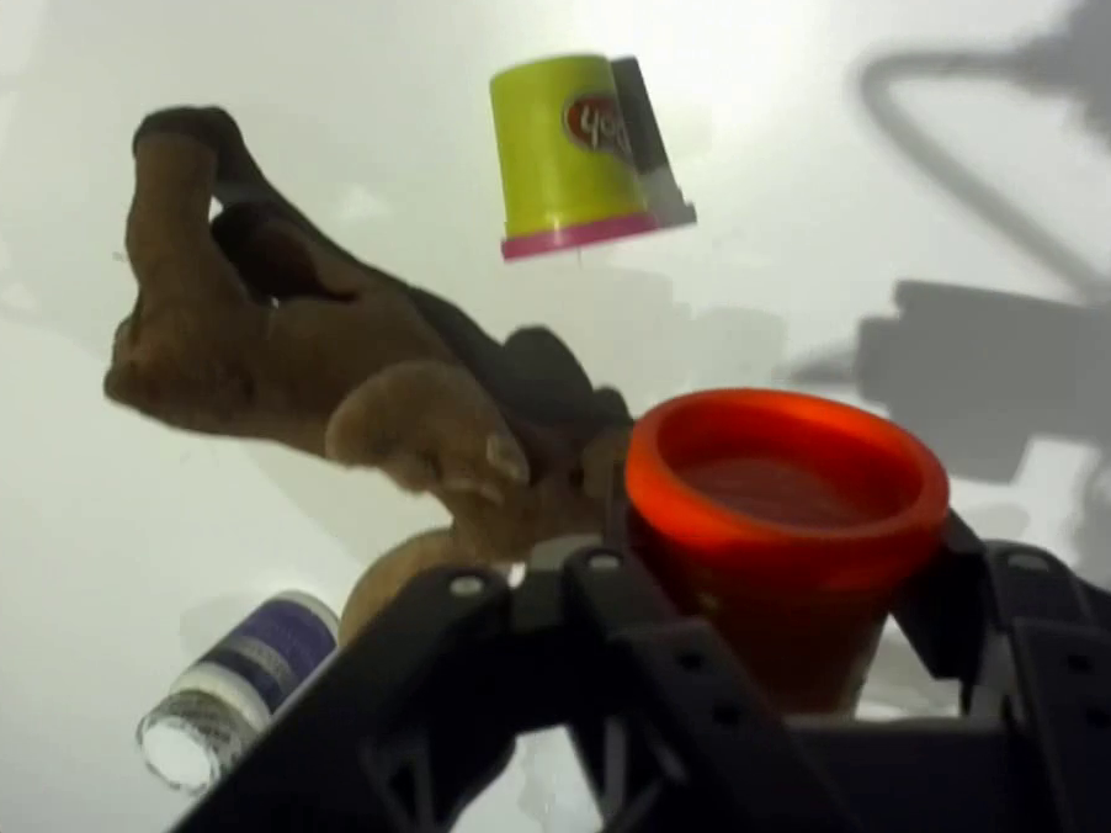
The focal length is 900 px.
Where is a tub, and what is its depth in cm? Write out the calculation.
Pixel: (787, 556)
Edges: (629, 447), (893, 599)
Span in the image = sqrt((893 - 629)^2 + (599 - 447)^2) = 305 px
Physical span: about 4.7 cm
Depth = focal length * physical span / span in the image = 900 * 4.7 / 305 = 13.9 cm
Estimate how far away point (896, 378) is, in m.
0.30
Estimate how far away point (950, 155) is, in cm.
26.7
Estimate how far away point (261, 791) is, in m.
0.08
